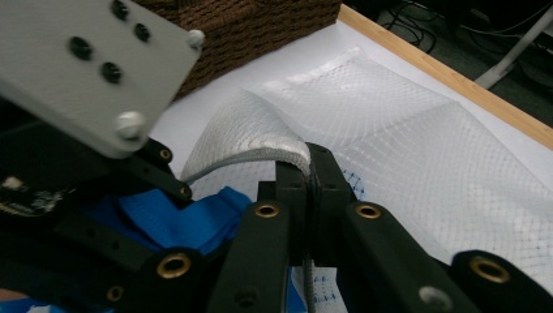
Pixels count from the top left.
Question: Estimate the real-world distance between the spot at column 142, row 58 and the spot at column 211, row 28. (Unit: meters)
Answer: 0.218

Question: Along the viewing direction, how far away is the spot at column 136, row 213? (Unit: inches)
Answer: 4.7

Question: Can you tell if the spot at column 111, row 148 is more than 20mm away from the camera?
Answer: yep

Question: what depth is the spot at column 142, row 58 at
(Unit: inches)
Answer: 2.5

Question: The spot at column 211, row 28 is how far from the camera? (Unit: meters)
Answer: 0.256

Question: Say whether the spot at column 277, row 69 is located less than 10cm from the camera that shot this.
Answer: nope

